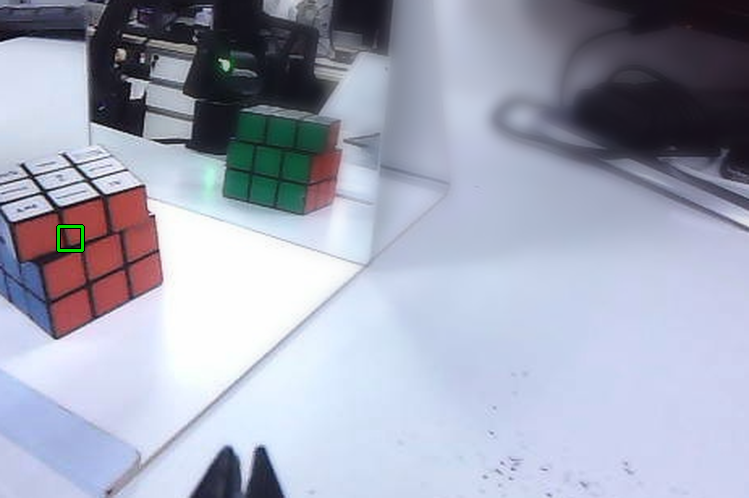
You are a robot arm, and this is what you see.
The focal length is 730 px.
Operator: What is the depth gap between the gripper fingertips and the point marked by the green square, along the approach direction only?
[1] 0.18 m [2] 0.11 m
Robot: 1
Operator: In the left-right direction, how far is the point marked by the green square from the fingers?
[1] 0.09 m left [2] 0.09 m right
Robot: 1
